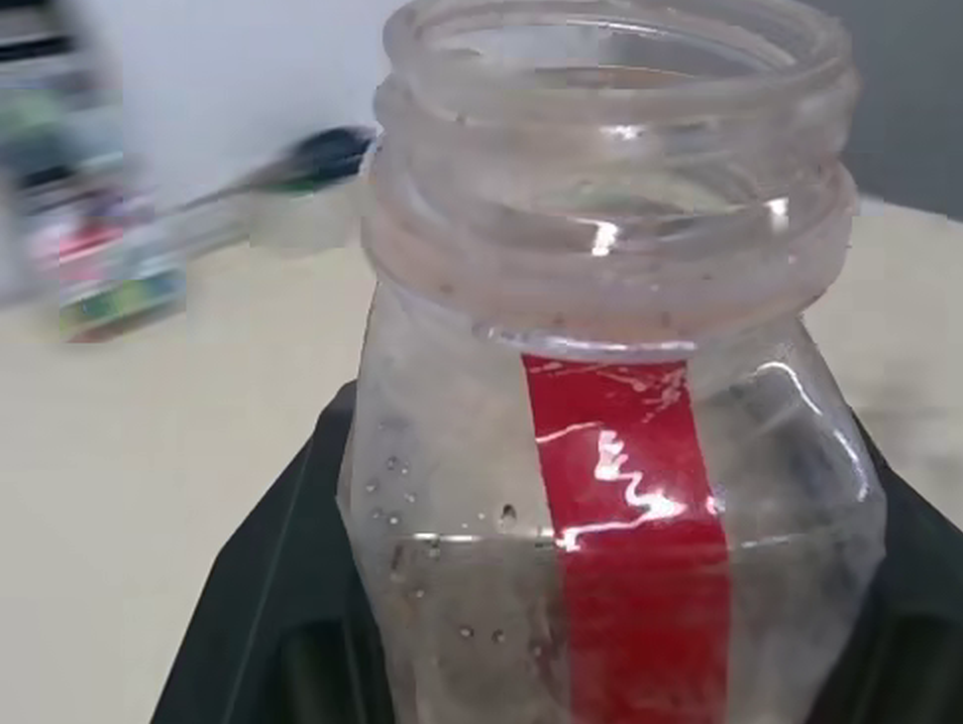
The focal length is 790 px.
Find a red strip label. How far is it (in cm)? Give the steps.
Position in the image: (642, 544)
Endpoints: (562, 578), (726, 557)
Apparent size = sqrt((726 - 562)**2 + (578 - 557)**2) = 165 px
Real size ~ 1.2 cm
Distance from the camera = focal length * real size / apparent size = 790 * 1.2 / 165 = 5.7 cm
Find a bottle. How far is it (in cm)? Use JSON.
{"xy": [611, 498], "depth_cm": 6.0}
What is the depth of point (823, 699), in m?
0.065
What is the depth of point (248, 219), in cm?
57.3
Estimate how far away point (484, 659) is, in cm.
6.2
